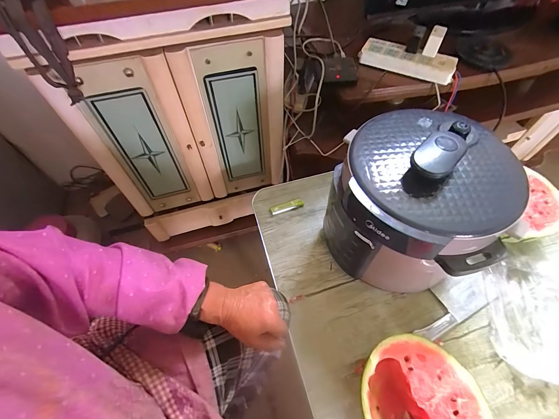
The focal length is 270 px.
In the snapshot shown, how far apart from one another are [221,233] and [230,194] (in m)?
0.17

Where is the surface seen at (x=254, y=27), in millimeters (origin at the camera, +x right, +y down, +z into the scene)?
(-47, -346, 522)

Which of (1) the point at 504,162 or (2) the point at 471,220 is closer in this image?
(2) the point at 471,220

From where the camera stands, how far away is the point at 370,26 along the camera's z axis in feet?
2.56

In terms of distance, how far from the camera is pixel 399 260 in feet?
1.73

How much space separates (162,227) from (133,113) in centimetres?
43.1

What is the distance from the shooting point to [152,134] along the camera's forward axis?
657 mm

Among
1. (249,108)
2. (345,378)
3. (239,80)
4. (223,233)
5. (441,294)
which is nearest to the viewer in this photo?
(345,378)

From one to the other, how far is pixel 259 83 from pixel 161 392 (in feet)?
2.01

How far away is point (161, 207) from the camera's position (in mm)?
871

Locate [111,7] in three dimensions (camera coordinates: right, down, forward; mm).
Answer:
(-258, -309, 420)

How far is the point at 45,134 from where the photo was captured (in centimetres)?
101.1

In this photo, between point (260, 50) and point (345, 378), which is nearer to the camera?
point (345, 378)

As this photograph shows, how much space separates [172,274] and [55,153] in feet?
3.60

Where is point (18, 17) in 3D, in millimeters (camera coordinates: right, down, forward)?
(-392, -288, 412)

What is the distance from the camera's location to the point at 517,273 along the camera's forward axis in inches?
21.90

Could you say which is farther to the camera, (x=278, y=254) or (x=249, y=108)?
(x=249, y=108)

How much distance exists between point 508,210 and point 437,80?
42.5cm

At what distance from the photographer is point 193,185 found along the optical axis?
829 mm

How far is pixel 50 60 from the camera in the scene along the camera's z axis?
0.46m

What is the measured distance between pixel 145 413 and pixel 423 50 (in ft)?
2.87

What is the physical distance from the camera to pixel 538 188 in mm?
574

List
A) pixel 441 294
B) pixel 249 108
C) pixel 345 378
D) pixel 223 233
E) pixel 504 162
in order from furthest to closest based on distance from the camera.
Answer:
pixel 223 233
pixel 249 108
pixel 441 294
pixel 345 378
pixel 504 162
